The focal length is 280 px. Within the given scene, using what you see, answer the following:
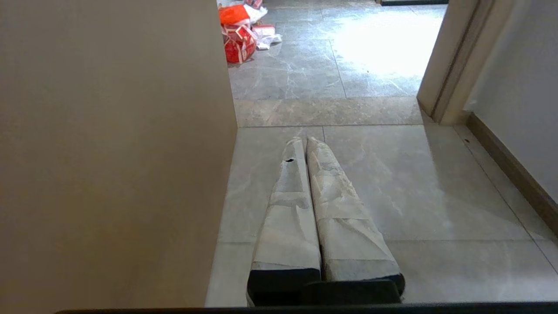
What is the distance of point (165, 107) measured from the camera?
1.810ft

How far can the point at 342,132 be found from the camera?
4.345 feet

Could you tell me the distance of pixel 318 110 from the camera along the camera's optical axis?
1.46 metres

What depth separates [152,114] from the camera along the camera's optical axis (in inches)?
19.51

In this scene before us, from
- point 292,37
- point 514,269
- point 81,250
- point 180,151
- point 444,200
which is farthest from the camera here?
point 292,37

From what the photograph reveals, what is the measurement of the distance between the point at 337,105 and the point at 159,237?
1188 mm

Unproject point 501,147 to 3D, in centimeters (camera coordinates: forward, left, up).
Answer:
(113.0, -88.9, 5.9)

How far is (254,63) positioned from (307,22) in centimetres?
87.4

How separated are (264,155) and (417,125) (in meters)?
0.74

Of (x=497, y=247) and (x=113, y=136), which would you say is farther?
(x=497, y=247)

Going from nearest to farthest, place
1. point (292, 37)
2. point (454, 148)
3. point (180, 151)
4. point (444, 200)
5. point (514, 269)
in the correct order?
point (180, 151) < point (514, 269) < point (444, 200) < point (454, 148) < point (292, 37)

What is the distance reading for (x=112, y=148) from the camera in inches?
14.86

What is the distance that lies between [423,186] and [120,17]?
106.9cm

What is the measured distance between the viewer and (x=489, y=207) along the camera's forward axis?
1.00 meters

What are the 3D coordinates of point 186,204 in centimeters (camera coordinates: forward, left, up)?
(65.6, 21.2, -9.7)

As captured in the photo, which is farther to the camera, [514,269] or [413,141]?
[413,141]

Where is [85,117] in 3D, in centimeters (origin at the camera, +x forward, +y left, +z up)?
(32.6, 22.1, 5.2)

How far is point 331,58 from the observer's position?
1.91 metres

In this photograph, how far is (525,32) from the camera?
1006mm

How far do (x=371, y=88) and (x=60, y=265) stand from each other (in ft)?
5.22

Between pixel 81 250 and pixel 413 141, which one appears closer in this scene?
pixel 81 250

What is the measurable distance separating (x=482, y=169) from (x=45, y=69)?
4.439 feet

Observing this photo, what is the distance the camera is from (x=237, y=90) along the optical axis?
1.62 m
